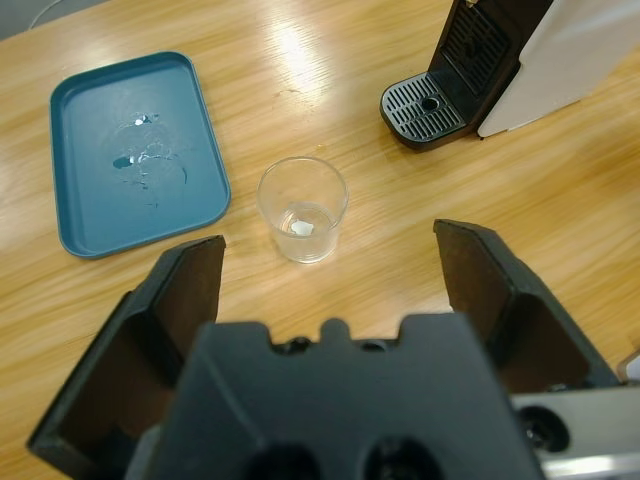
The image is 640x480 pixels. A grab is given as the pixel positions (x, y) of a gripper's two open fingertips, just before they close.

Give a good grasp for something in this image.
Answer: [[47, 173], [73, 165]]

